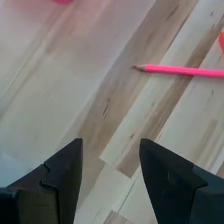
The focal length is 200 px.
From the wrist camera, does the pink pencil at pixel 201,72 show up left or right of the gripper?
right
With 40 centimetres more along my pointing direction, would I still be short of the pink pencil at pixel 201,72?
No.
Does pointing the jaws straight at the pink pencil at pixel 201,72 require an upward or a downward shift in the gripper camera image?
up
